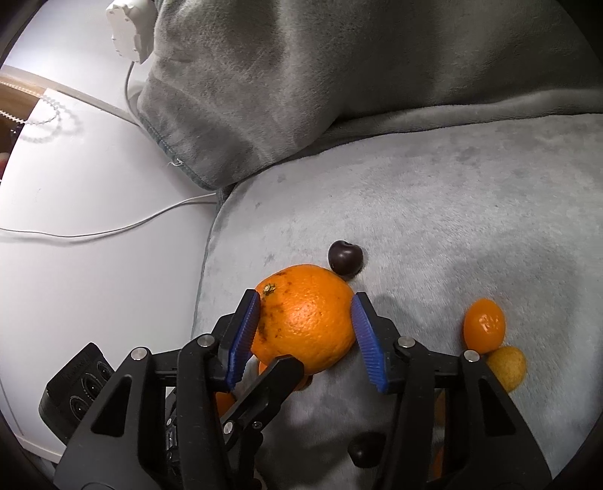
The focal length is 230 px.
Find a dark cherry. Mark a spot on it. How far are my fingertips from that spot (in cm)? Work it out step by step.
Where the fingertips would meet: at (304, 302), depth ≈ 12.9 cm
Dark cherry: at (345, 257), depth ≈ 14.8 cm
Ahead = object depth - fingertip depth = 14.8 - 12.9 = 1.9 cm
Right of the fingertips ≈ 2.6 cm
Down from the fingertips ≈ -2.4 cm
Distance = sqrt(ahead^2 + right^2 + down^2) = sqrt(1.9^2 + 2.6^2 + (-2.4)^2) = 4.0 cm
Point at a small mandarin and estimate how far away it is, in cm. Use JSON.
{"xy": [484, 326], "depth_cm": 7.7}
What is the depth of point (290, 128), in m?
0.186
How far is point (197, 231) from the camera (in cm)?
33.3
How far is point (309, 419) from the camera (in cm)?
13.8
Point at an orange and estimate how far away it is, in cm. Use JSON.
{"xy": [305, 320], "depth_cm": 11.0}
